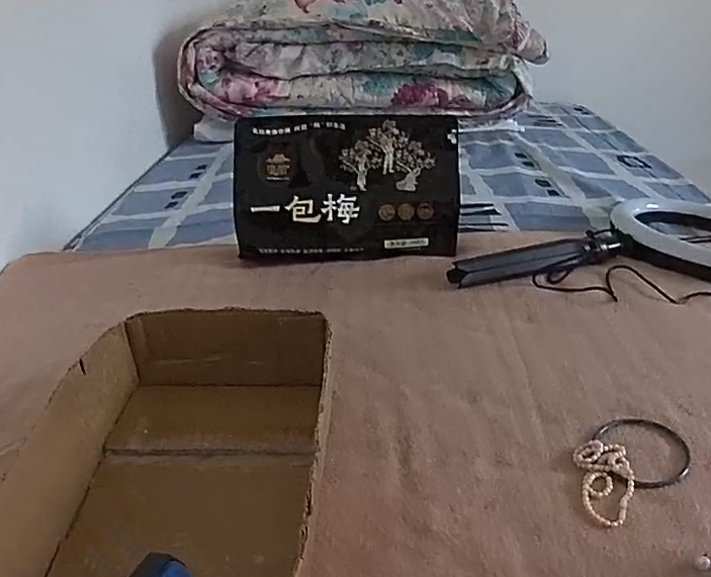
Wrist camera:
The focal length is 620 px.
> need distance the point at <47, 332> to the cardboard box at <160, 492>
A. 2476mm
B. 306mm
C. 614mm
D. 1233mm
B.
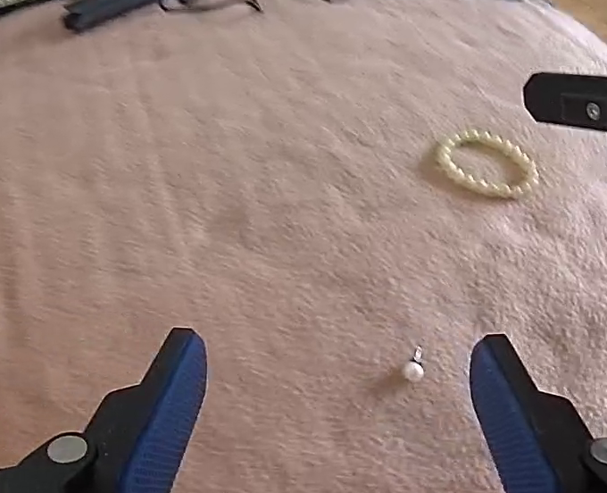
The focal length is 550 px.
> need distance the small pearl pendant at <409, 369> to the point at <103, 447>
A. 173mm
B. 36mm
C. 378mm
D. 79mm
A.
